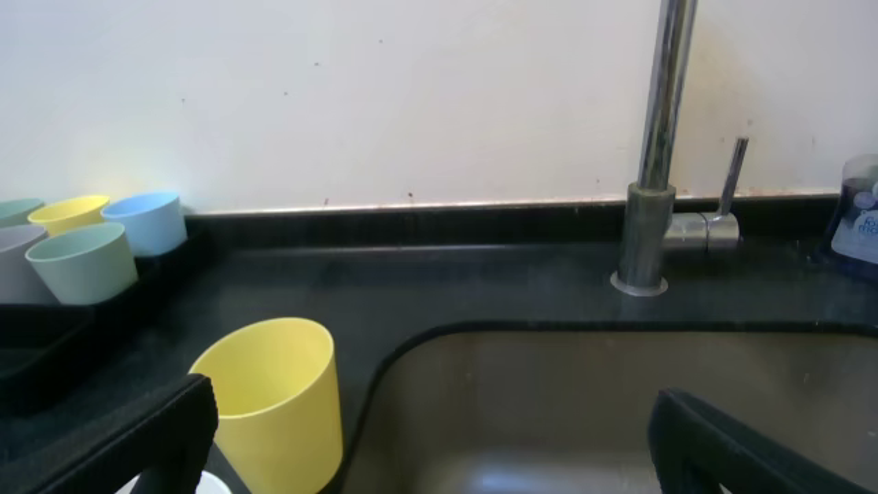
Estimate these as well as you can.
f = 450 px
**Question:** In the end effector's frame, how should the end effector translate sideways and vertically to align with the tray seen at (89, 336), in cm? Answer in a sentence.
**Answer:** Move the gripper 28.7 centimeters to the left and 16.0 centimeters down.

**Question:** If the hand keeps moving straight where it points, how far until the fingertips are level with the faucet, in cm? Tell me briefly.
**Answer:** About 26.3 centimeters, forward only.

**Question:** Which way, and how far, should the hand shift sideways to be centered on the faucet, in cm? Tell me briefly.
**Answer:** Something like 17.6 centimeters to the right.

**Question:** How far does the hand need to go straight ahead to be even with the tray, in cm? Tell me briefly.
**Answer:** 20.9 centimeters more.

